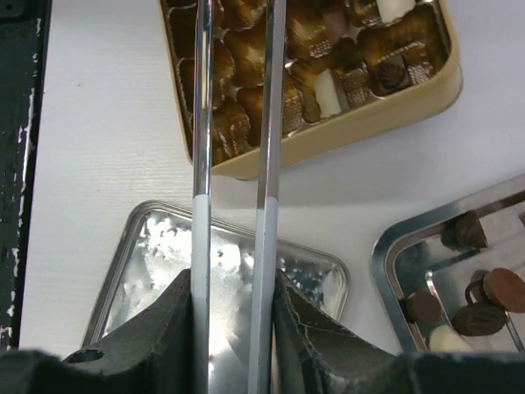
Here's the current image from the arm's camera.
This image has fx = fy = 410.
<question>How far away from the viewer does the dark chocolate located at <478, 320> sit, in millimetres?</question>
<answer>304 millimetres</answer>
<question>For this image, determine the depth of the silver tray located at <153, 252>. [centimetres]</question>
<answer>34.0 centimetres</answer>
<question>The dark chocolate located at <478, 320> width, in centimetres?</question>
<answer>2.2 centimetres</answer>
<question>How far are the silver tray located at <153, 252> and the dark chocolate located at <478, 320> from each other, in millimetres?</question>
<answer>256 millimetres</answer>
